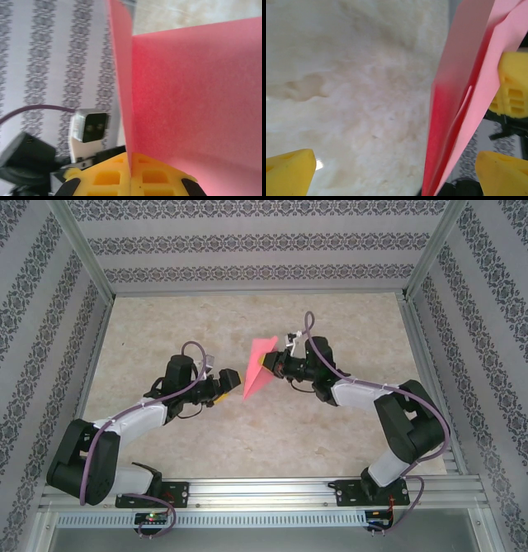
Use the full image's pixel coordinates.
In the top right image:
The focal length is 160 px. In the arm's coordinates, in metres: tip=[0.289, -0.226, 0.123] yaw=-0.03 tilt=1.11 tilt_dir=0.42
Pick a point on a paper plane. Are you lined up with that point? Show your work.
Paper plane: at (458, 102)
Going straight down, the gripper lands at: (291, 132)
Gap right in the image ≈ 0.024 m
Gap up in the image ≈ 0.033 m
Image right, in the arm's axes = (cos(yaw), sin(yaw)) = (cos(-0.03), sin(-0.03)) = (1.000, -0.030)
Image up, in the arm's axes = (-sin(yaw), cos(yaw)) = (0.030, 1.000)
Move = gap right · image right + gap up · image up = 0.024 · (1.000, -0.030) + 0.033 · (0.030, 1.000) = (0.025, 0.032) m
Goal = tip + move = (0.289, -0.226) + (0.025, 0.032) = (0.314, -0.194) m
Distance to move = √(0.025² + 0.032²) = 0.041 m
Lined up (within 0.02 m)? 0.041 ≥ 0.02, so no
